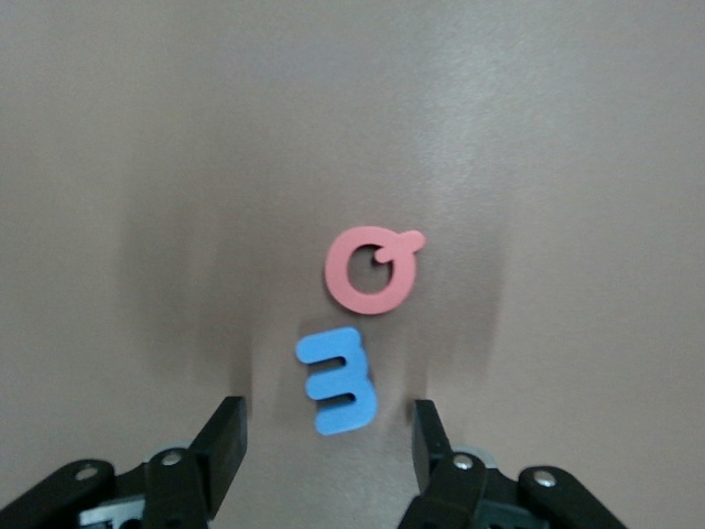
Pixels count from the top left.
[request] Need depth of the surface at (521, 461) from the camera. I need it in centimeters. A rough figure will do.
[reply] I'd say 16 centimeters.
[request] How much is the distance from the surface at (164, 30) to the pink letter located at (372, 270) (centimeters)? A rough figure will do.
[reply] Roughly 12 centimeters in a straight line.
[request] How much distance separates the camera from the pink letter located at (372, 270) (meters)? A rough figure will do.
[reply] Close to 0.16 meters.
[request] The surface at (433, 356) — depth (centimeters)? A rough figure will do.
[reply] It's about 16 centimeters away.
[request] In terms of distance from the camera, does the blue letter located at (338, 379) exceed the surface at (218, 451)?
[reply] yes
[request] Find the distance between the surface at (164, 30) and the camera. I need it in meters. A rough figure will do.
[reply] Roughly 0.16 meters.
